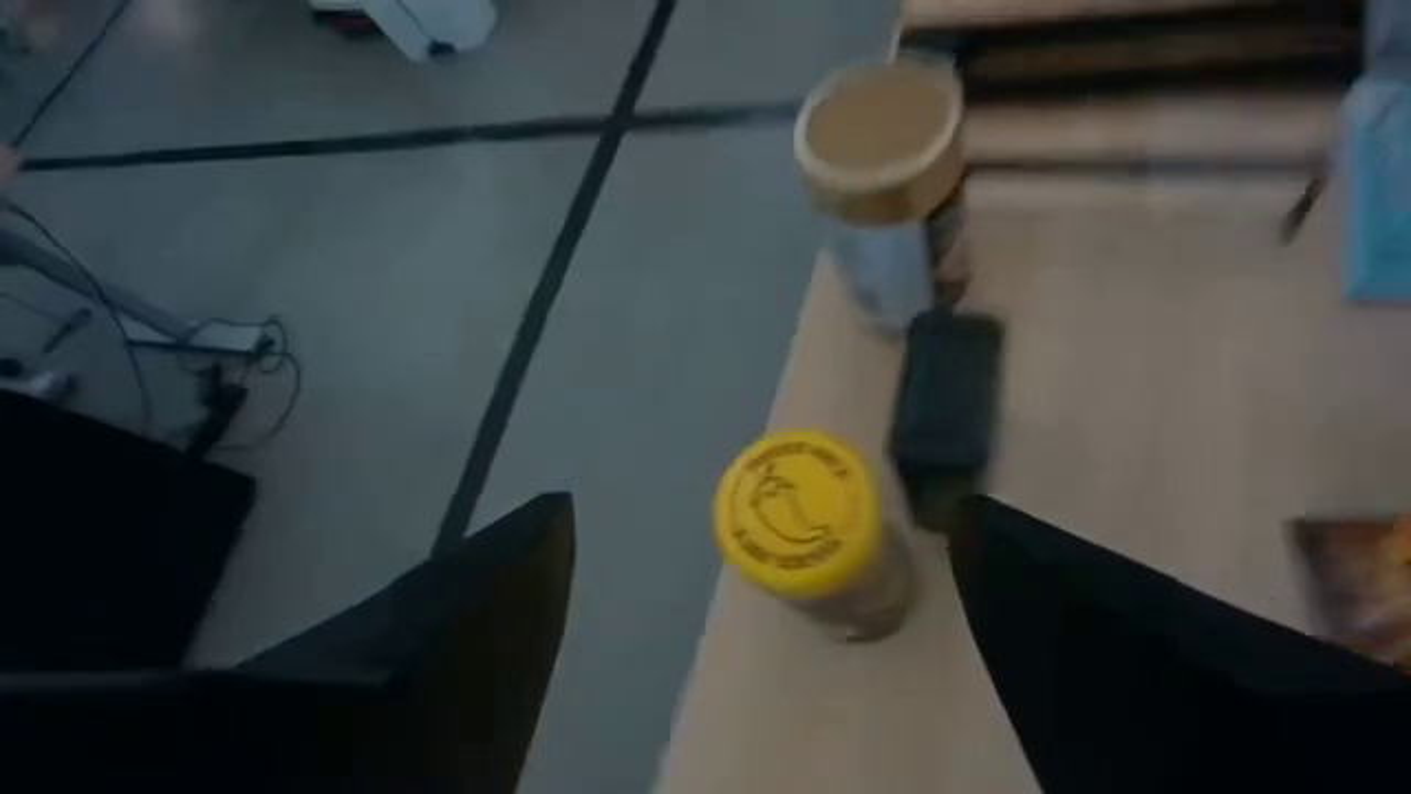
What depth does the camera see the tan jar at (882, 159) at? 0.248 meters.
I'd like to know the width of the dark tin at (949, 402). 0.032 meters.
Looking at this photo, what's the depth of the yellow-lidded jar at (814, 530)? 0.200 meters.
